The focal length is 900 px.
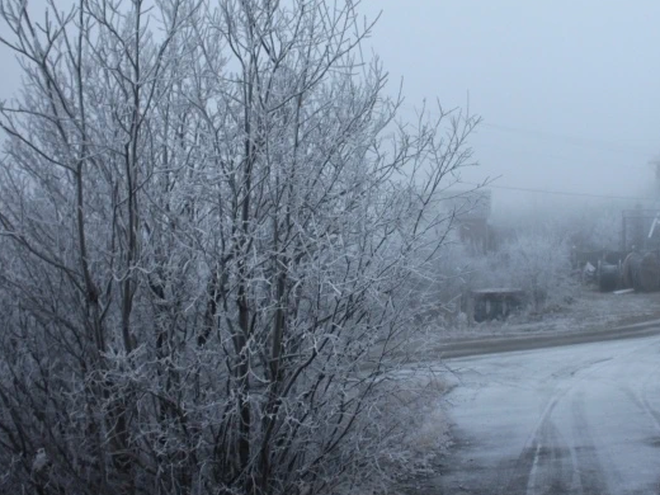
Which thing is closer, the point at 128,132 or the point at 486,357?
the point at 128,132

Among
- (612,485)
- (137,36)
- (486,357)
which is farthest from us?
(486,357)

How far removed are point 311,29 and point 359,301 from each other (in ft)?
6.82

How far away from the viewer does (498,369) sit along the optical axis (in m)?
19.4

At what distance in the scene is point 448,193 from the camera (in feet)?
25.8

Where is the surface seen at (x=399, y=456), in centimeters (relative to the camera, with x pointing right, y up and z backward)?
(54, -164, -706)

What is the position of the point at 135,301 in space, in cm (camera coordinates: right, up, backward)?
(-145, -41, -694)

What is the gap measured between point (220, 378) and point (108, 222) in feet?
4.95

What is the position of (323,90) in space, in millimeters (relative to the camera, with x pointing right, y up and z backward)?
(-52, 1242, -7174)

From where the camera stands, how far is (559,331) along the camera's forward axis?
2817 centimetres

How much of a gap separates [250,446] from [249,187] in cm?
197

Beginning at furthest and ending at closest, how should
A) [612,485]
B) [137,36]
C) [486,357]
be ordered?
[486,357] > [612,485] > [137,36]

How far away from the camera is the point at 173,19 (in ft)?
22.0

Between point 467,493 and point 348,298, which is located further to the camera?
point 467,493

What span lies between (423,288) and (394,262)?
54.2 inches

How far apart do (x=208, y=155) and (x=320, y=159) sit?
810mm

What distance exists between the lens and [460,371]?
7.70 metres

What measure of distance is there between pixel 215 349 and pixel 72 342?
5.38 ft

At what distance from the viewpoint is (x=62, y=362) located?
7849 mm

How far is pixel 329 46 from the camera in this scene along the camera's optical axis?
6912mm

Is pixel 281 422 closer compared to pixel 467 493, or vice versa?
pixel 281 422

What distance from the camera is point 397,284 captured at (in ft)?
22.8

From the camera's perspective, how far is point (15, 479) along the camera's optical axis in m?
8.49
